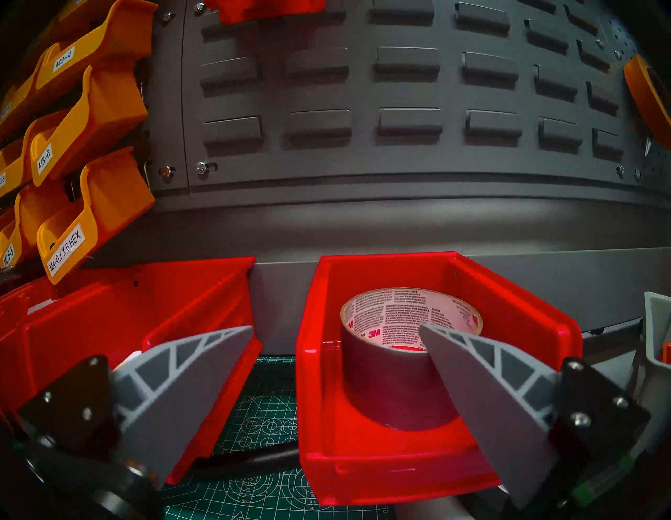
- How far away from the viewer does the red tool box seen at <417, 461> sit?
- 7.7cm
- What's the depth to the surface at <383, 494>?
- 8.1cm
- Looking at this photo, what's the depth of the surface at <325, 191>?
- 21.6cm
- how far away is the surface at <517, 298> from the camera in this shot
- 11.1cm
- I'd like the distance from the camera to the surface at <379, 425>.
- 12.6cm
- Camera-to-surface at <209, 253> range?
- 24.0cm
